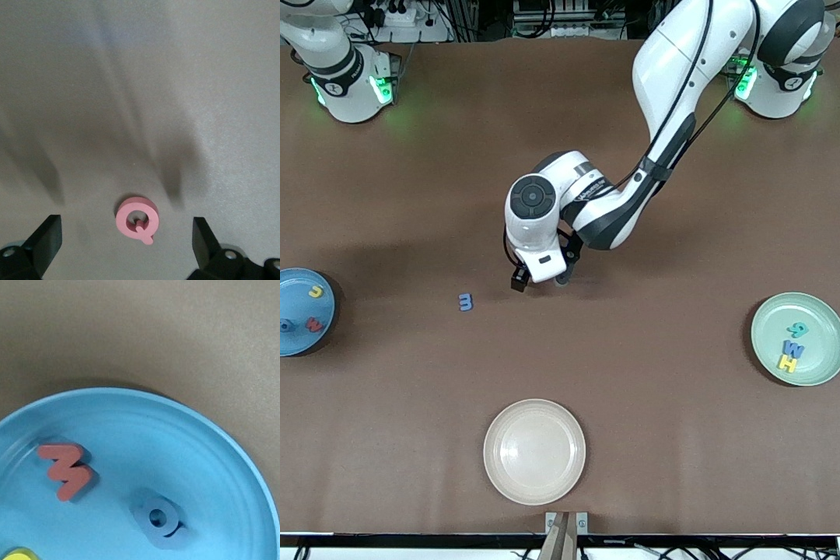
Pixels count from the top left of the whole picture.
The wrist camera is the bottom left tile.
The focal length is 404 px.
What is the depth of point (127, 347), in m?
0.228
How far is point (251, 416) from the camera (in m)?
0.236
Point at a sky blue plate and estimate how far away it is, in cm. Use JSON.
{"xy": [212, 469], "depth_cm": 23.6}
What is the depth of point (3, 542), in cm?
25.0
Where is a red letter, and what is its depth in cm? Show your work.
Pixel: (65, 471)
Opposite edges: (57, 443), (80, 491)
Apparent span = sqrt((80 - 57)**2 + (491 - 443)**2) = 53 px
Real span ~ 3.1 cm
Depth = focal length * real span / apparent span = 404 * 3.1 / 53 = 23.6 cm
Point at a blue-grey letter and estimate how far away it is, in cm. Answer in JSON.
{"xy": [156, 520], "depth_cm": 24.6}
